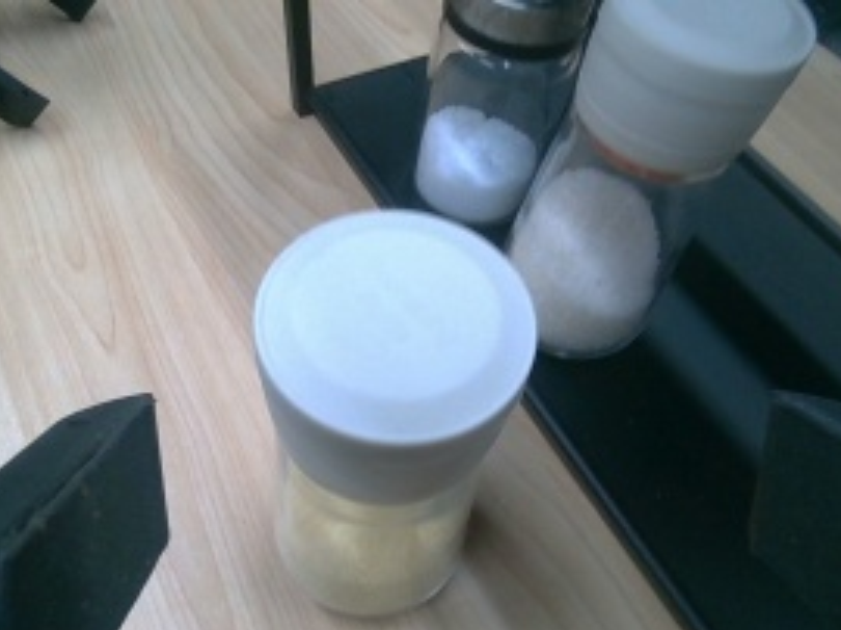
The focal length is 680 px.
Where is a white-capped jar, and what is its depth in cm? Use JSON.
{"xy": [394, 313], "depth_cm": 13.2}
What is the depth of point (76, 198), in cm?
32.0
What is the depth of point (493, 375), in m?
0.126
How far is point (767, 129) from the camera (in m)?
0.385
